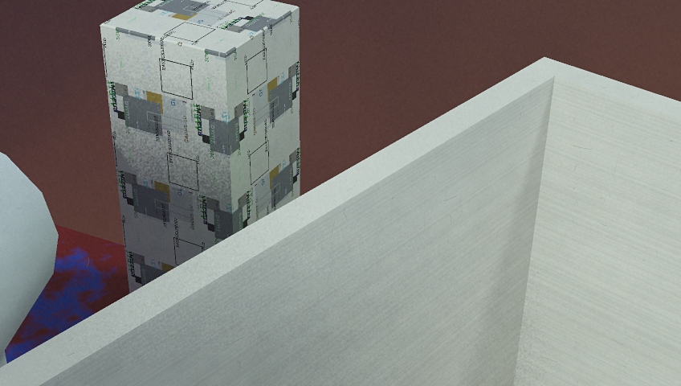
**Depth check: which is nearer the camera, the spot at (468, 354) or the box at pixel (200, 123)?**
The spot at (468, 354).

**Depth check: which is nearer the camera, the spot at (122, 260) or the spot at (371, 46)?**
The spot at (122, 260).

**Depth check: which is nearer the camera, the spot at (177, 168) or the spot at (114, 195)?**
The spot at (177, 168).

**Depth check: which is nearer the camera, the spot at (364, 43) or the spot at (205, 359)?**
The spot at (205, 359).

